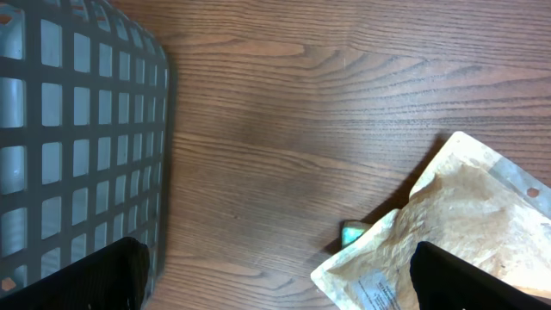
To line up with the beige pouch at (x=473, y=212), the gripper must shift right.
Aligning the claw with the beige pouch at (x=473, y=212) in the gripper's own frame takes 17 cm right and 7 cm down.
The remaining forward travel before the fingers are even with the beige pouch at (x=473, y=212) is 12 cm.
